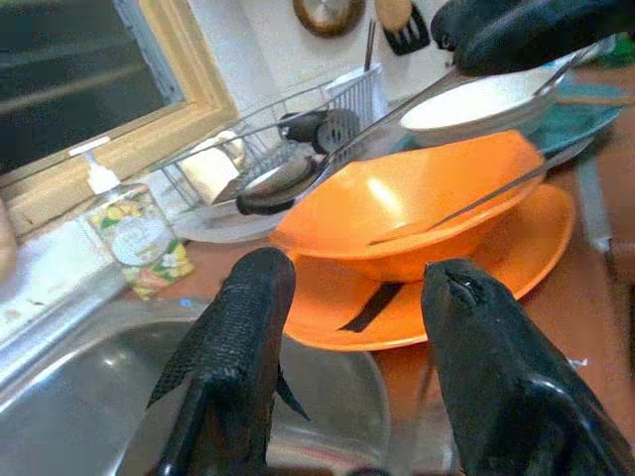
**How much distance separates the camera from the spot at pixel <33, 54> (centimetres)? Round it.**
Maybe 57 cm.

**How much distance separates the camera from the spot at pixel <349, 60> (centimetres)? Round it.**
Maybe 82 cm.

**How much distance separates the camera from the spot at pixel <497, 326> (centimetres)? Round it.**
Maybe 7 cm.

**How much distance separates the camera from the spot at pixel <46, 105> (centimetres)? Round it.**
Maybe 57 cm.

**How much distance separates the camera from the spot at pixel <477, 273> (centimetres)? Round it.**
Maybe 9 cm.

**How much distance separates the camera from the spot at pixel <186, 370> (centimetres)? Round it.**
Maybe 6 cm.

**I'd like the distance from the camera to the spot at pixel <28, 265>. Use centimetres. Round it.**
The depth is 47 cm.

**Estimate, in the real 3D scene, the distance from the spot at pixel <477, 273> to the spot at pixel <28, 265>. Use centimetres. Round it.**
About 54 cm.

